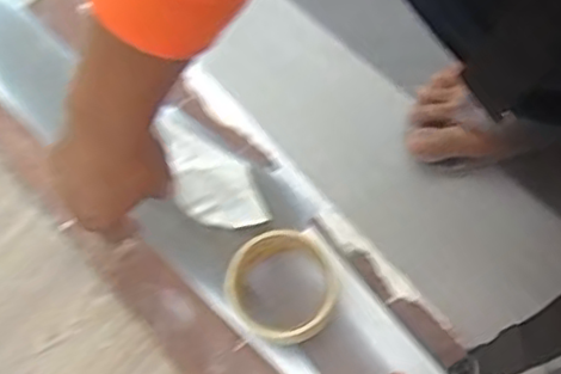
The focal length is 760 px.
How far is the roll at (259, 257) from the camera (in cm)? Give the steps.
Endpoints: (284, 228), (284, 346)
True size ≈ 10.3 cm
Apparent size = 346 - 228 = 118 px
Distance from the camera = focal length · true size / apparent size = 760 · 10.3 / 118 = 66.3 cm
